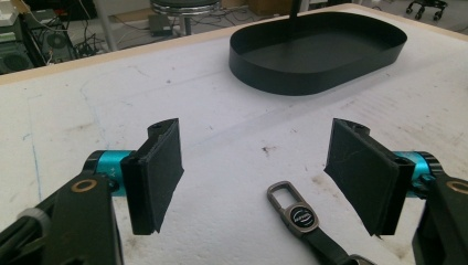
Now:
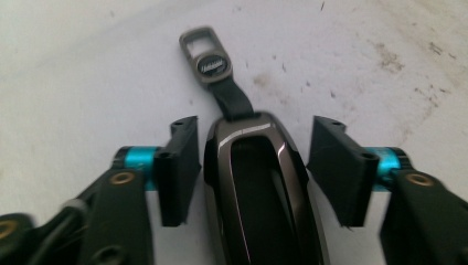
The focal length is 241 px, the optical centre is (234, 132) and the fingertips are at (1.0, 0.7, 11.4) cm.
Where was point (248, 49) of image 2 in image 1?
[305, 158]
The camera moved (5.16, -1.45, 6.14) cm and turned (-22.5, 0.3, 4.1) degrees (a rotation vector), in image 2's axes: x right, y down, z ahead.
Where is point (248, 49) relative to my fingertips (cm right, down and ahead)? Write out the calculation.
Same point in image 1: (305, 158)
Lens distortion: small
With the camera's turn undone = (305, 158) rotated by (22.5, -0.3, -4.1) degrees = (305, 56)
Parallax in x = 305 - 248 = 57 px
Pixels from centre = 305 - 234 = 71 px
Depth = (focal length * move right - pixels from centre * move ahead) / parallax = (241 * 5.16 - 71 * 6.14) / 57 = (1243.56 - 435.94) / 57 = 807.62 / 57 = 14.2 cm
Right of the camera = (x - centre x) * depth / focal length = (248 - 234) * 14.2 / 241 = 0.8 cm
Down from the camera = (y - centre y) * depth / focal length = (49 - 132) * 14.2 / 241 = -4.9 cm
Offset = (right, down, depth) - fingertips = (0.8, -4.9, 14.2) - (1.0, 0.7, 11.4) = (-0.2, -5.6, 2.8) cm
Between the fingers? no
